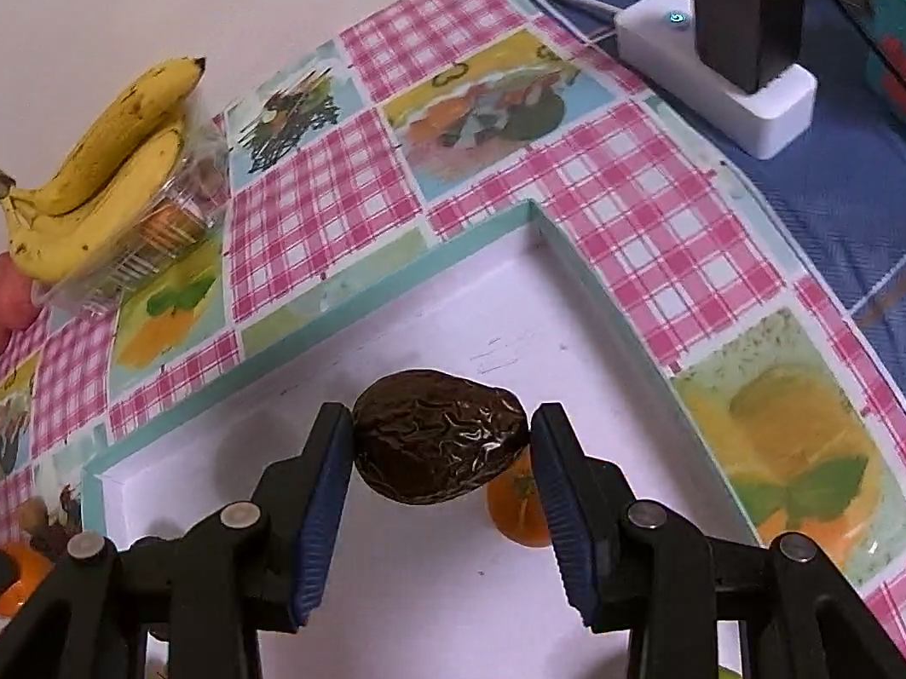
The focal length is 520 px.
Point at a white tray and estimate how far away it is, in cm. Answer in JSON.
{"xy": [446, 676], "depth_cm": 15.5}
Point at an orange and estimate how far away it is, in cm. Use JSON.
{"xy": [512, 495], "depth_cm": 15.6}
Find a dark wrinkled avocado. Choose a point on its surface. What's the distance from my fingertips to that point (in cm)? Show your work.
Where the fingertips would meet: pixel (441, 427), depth ≈ 12.9 cm
Dark wrinkled avocado: pixel (431, 434), depth ≈ 11.4 cm
Forward = object depth - fingertip depth = 11.4 - 12.9 = -1.5 cm
Right of the fingertips ≈ -0.2 cm
Down from the fingertips ≈ -0.3 cm
Straight-line distance = sqrt(forward^2 + right^2 + down^2) = sqrt((-1.5)^2 + (-0.2)^2 + (-0.3)^2) = 1.5 cm
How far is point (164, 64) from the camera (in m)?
0.29
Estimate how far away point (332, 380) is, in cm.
23.7
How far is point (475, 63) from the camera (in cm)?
32.1
